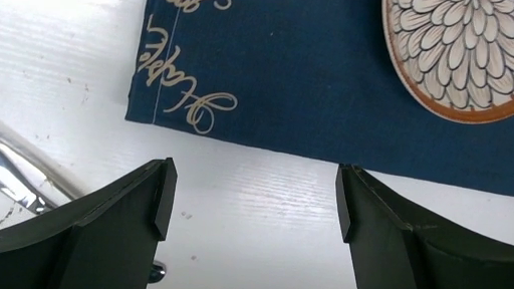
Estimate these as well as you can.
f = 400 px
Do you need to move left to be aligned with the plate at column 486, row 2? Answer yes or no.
no
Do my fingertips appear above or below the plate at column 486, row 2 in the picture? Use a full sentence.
The fingertips appear below the plate at column 486, row 2 in the picture.
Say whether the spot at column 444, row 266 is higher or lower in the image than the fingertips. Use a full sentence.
In the image, the spot at column 444, row 266 appears lower than the fingertips.
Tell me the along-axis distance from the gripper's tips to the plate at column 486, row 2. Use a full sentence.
The gripper's remaining advance to be level with the plate at column 486, row 2 is 8.1 inches.
